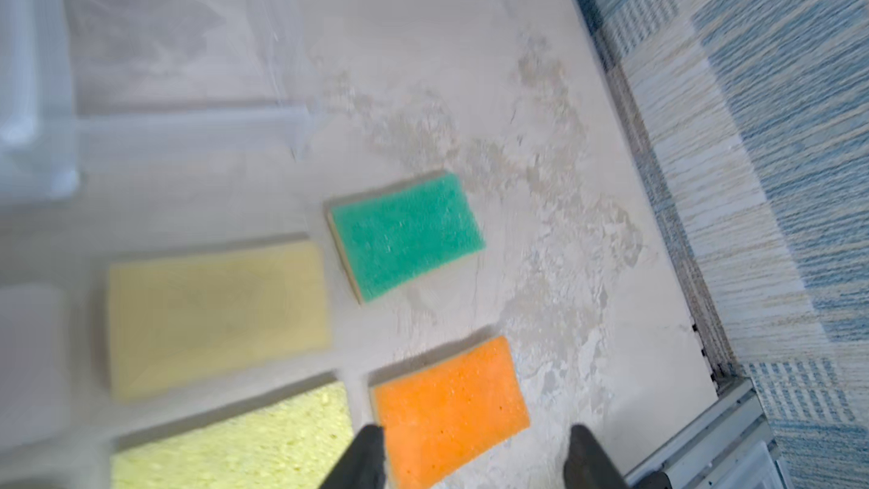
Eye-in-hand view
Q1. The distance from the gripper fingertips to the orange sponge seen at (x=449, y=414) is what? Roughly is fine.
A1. 23 centimeters

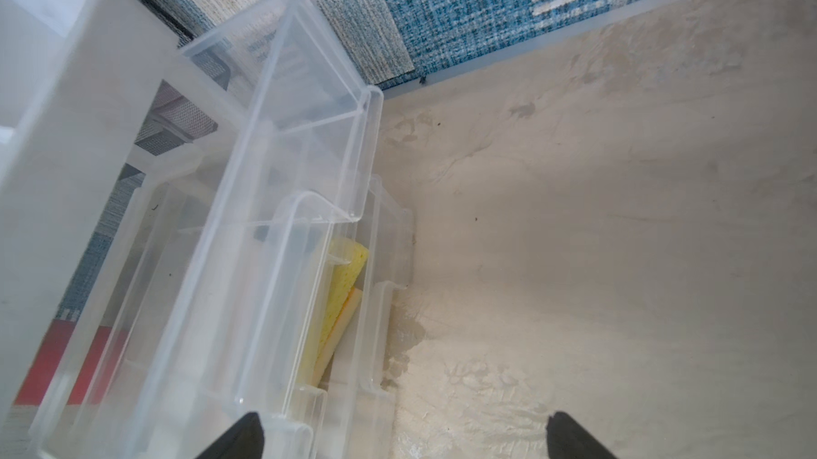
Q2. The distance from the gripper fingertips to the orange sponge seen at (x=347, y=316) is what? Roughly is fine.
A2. 20 centimeters

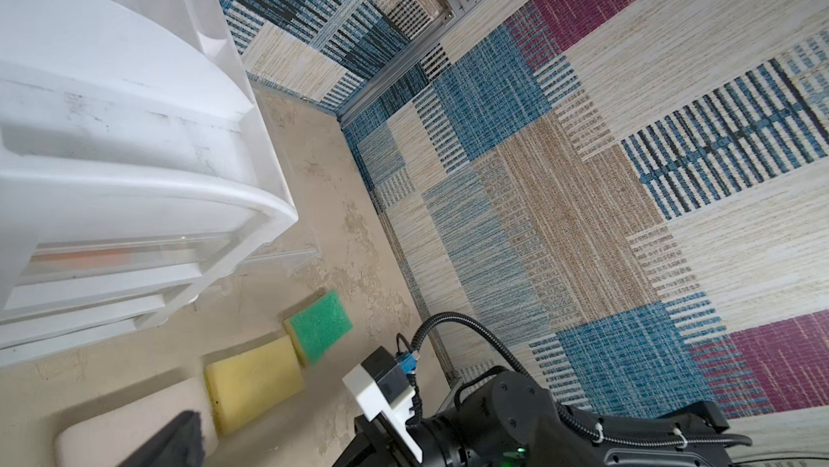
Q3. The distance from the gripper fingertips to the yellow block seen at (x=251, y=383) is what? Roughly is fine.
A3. 34 centimeters

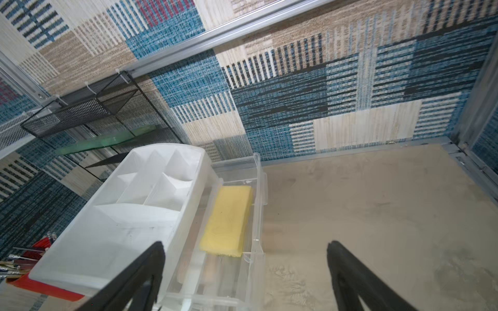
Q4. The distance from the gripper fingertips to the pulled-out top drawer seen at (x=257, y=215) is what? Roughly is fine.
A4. 20 centimeters

